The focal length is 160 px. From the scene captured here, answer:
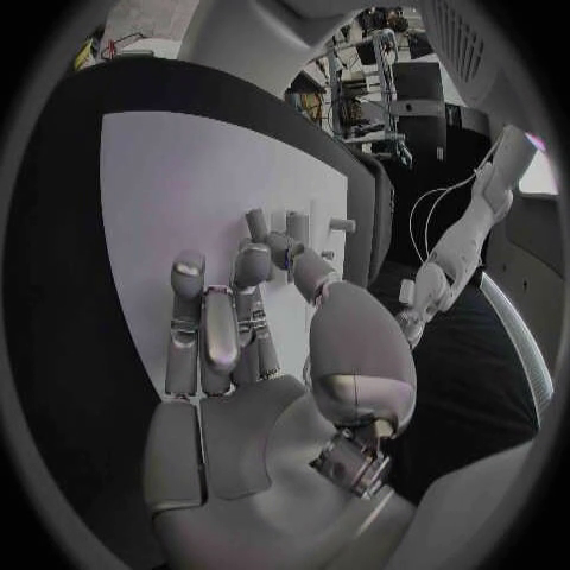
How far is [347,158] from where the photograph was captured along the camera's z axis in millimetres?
295

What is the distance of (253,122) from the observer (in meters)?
0.123

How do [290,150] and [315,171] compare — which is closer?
[290,150]

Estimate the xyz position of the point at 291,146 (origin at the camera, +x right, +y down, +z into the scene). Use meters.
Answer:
(0.013, -0.132, 0.165)

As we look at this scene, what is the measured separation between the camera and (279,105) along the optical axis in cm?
13.9

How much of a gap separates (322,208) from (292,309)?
0.133m

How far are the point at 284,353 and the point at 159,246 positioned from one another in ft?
0.637

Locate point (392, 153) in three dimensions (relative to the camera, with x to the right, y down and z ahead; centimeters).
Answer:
(86.7, -80.9, 89.8)

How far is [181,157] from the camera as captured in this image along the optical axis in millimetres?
88

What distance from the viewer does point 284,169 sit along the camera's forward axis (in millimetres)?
163

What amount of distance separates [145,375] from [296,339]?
0.674 ft

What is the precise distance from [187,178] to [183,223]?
0.027 meters

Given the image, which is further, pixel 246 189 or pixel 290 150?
pixel 290 150

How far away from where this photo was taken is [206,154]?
101mm

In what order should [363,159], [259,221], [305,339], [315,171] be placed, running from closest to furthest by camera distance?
[259,221], [315,171], [305,339], [363,159]

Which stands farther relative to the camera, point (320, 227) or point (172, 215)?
point (320, 227)

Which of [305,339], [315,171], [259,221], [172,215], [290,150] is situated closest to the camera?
[172,215]

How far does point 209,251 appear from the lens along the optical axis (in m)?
0.120

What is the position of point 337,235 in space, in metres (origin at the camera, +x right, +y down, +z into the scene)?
(0.114, -0.077, 0.301)

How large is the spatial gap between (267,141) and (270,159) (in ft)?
0.052

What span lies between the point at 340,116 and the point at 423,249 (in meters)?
2.373

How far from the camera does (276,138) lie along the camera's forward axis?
147mm

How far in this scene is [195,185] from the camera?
0.101 m
